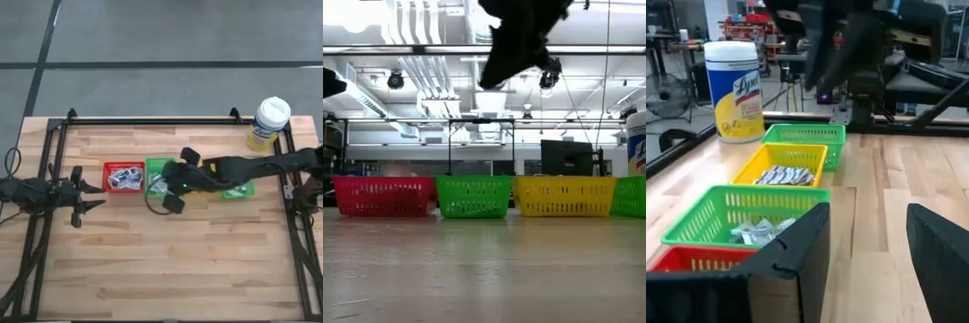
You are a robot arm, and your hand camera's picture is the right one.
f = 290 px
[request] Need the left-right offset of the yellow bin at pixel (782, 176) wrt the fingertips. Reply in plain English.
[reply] Measured sideways from the fingers, the position of the yellow bin at pixel (782, 176) is 0.115 meters to the left.
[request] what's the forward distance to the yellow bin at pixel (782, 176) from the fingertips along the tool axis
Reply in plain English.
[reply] Ignoring sideways offset, the yellow bin at pixel (782, 176) is ahead of the fingertips along the approach axis by 0.362 meters.
